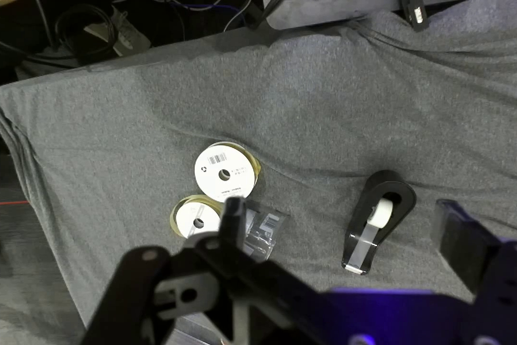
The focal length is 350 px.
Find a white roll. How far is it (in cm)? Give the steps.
Location: (379, 217)
Opposite edges: (375, 226), (388, 200)
Size in pixels = √((388 − 375)² + (226 − 200)²) = 29 px
True size ≈ 4.3 cm
Distance from the camera = focal length × true size / size in pixels = 350 × 4.3 / 29 = 51.9 cm
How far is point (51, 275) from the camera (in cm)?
181.2
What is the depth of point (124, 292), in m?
0.092
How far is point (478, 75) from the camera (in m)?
0.465
